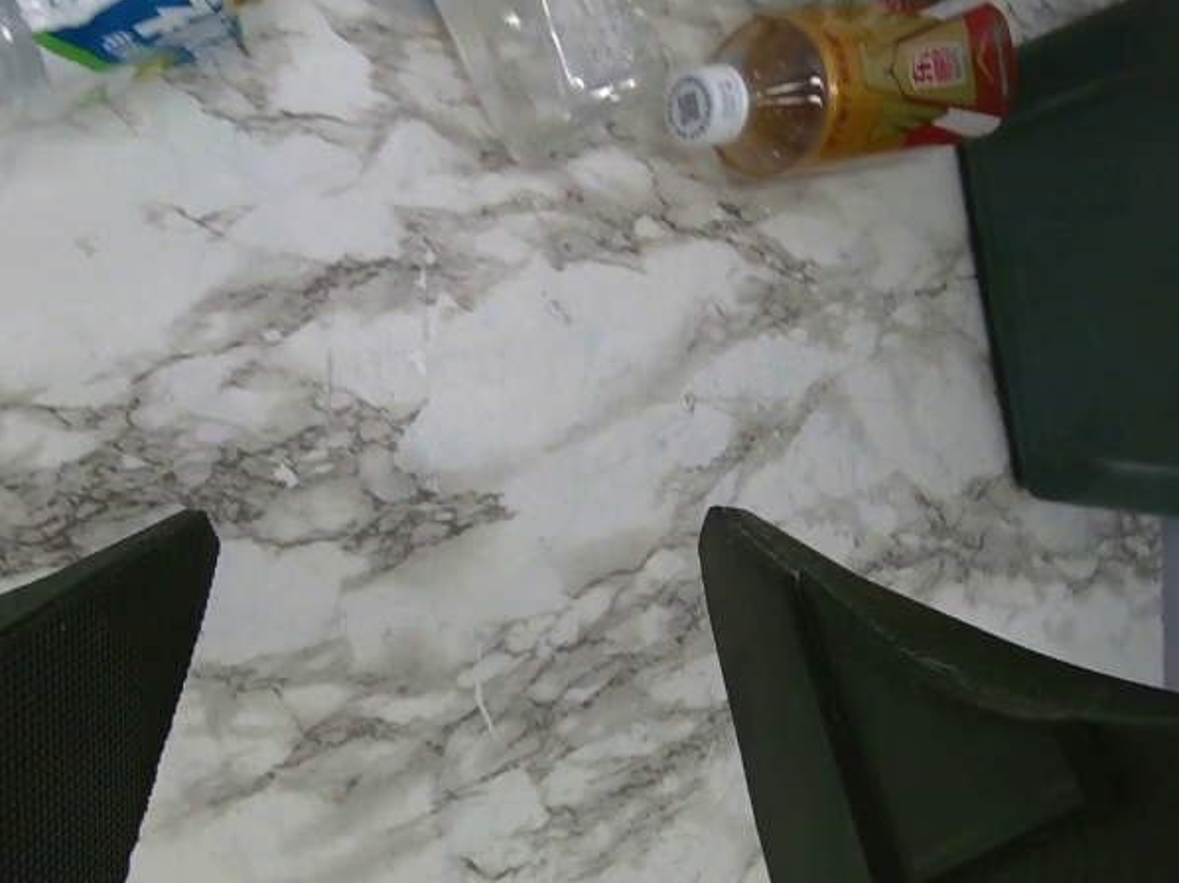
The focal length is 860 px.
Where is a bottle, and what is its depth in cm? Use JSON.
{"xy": [846, 83], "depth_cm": 33.9}
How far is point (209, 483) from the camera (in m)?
0.277
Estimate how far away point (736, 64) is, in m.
0.359
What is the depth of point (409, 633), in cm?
31.4
